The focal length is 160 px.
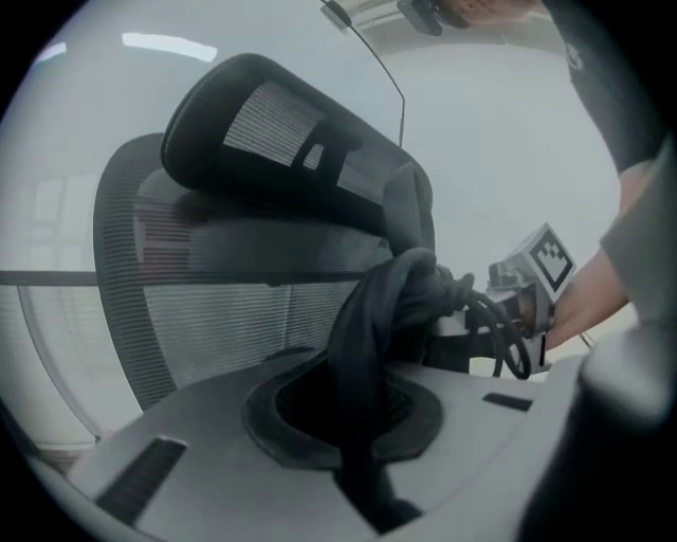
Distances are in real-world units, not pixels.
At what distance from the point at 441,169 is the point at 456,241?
1.145ft

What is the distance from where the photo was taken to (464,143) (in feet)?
1.70

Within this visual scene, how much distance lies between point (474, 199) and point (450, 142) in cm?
30.7

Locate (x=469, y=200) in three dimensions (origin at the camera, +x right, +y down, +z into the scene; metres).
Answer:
(0.595, -0.323, 0.572)

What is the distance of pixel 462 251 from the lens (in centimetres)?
62.7

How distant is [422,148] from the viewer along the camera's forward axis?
629mm

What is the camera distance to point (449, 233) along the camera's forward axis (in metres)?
0.65

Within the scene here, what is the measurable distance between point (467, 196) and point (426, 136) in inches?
14.79

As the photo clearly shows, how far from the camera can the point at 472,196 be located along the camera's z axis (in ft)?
1.83

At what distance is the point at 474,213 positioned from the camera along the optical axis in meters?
0.57

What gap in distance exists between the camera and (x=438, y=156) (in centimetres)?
59.3

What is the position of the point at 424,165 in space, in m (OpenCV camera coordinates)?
(0.426, -0.522, 0.647)

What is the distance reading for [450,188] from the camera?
0.61m

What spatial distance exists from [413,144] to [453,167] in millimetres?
242

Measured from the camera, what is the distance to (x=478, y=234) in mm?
578

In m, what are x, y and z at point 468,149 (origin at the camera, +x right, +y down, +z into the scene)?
(0.612, -0.575, 0.518)
